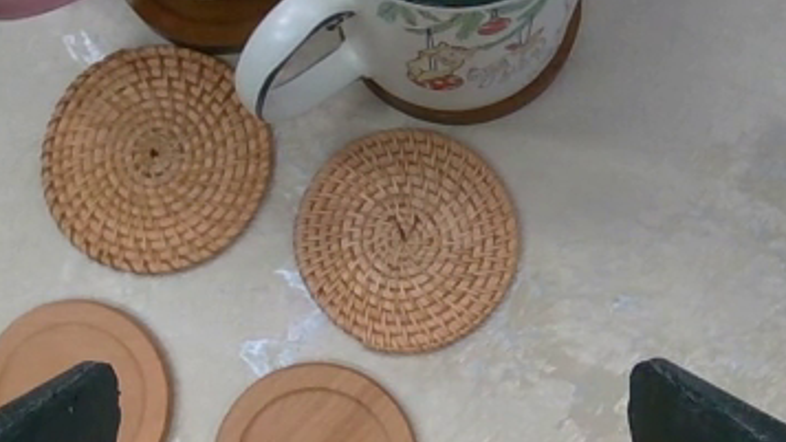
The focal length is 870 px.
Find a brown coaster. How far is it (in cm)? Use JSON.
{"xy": [155, 161], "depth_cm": 39.5}
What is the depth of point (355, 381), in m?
0.376
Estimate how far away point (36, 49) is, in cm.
41.0
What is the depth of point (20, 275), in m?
0.398
